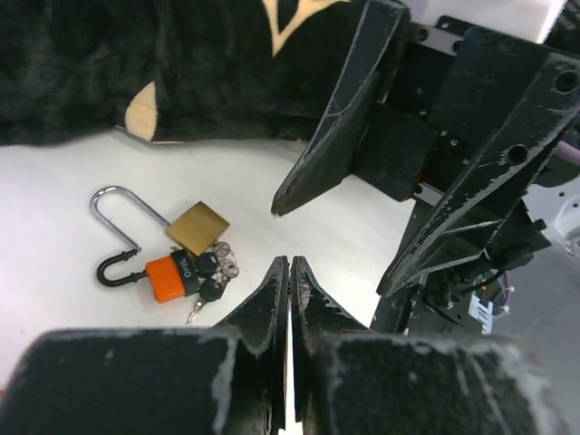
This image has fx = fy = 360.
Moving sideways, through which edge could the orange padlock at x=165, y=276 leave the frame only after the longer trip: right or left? right
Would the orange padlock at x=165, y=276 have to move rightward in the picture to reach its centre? yes
